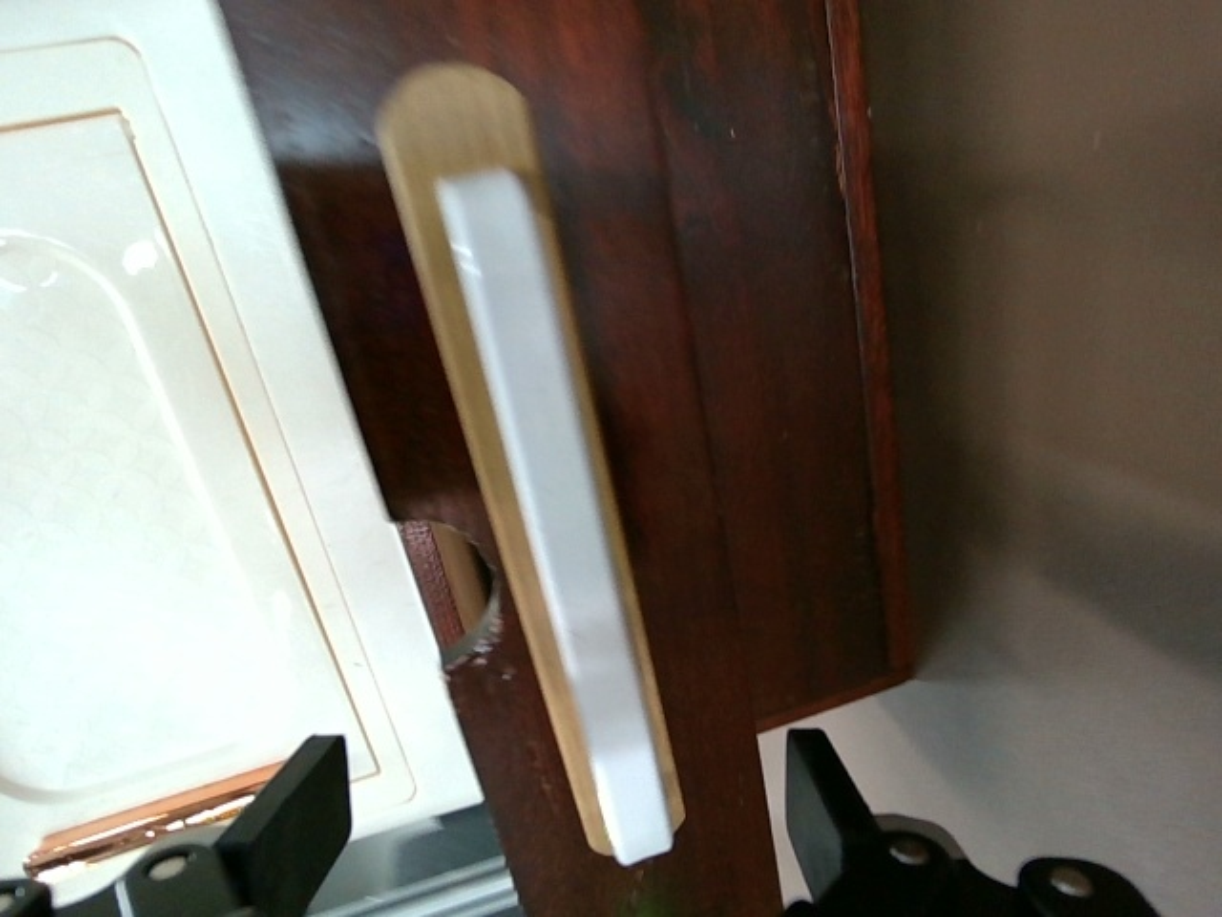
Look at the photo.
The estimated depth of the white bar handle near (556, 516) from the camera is 13.5 cm.
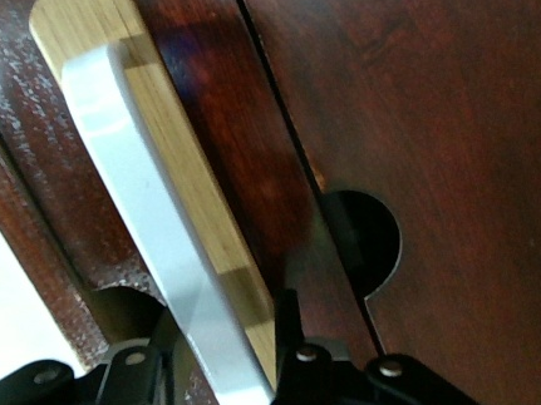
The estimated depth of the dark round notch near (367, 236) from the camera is 16.2 cm.
